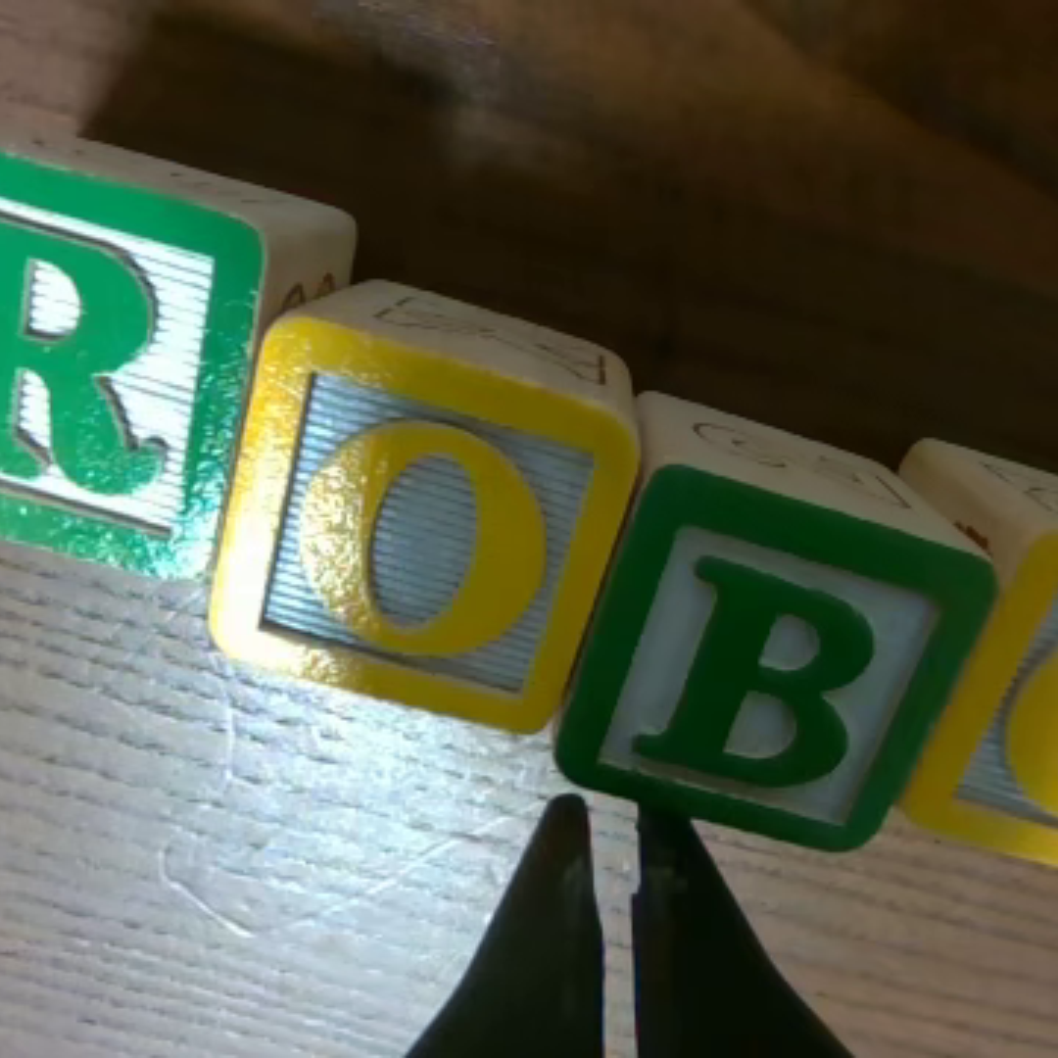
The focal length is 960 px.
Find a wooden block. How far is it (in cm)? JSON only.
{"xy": [74, 268], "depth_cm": 7.0}
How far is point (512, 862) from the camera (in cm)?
12.2
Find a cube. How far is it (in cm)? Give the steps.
Position in the image: (439, 442)
Endpoints: (241, 452), (611, 548)
Apparent span = √((611 - 241)² + (548 - 452)²) = 382 px
Real span ≈ 3.0 cm
Distance from the camera = focal length × real span / apparent span = 960 × 3.0 / 382 = 7.5 cm
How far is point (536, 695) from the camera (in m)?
0.080
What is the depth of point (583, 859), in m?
0.079
